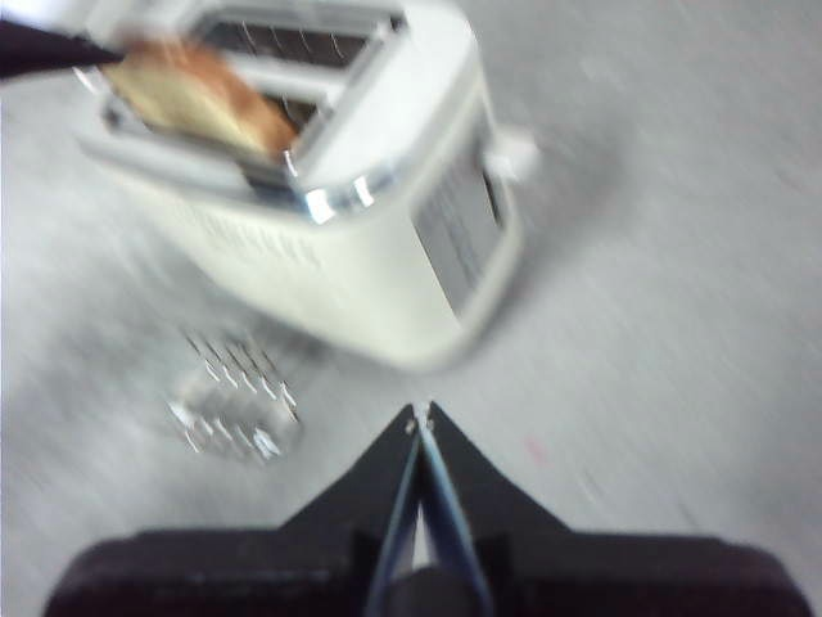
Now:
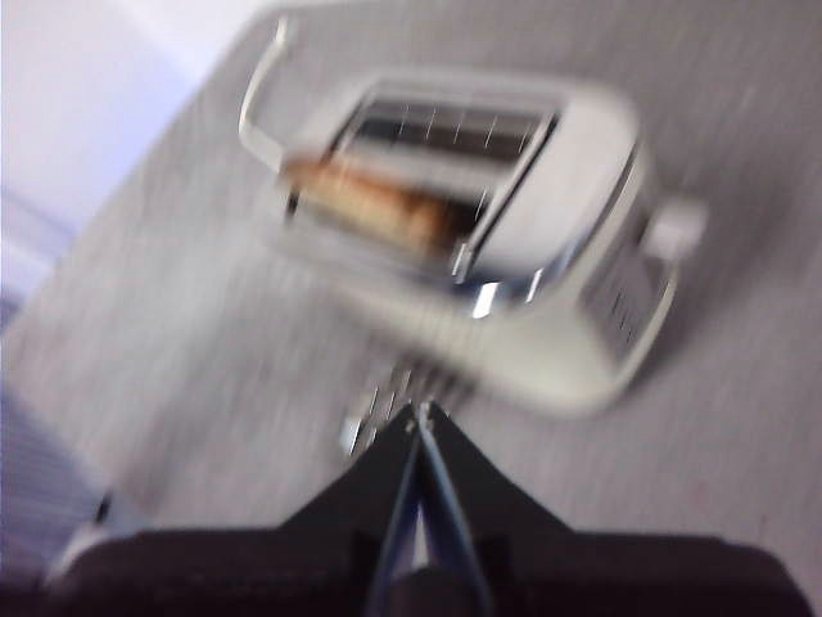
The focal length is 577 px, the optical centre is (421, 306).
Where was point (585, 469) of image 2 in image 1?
hidden
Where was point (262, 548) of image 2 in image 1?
on the gripper
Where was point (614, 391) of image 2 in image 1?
[459, 341]
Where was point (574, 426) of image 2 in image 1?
[421, 381]
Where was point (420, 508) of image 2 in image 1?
on the gripper
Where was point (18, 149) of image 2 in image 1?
out of view
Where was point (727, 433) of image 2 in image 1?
[562, 380]
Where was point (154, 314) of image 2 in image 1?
out of view
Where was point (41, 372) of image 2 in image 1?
out of view
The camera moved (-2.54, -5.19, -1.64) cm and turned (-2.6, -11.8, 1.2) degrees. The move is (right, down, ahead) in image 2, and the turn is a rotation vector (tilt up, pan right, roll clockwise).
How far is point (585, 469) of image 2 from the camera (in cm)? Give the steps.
In image 1: hidden, so can't triangulate
Depth ≈ 40.1 cm
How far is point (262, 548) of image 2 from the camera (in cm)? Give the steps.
In image 1: it moves with the camera, so can't triangulate
Depth ≈ 5.6 cm
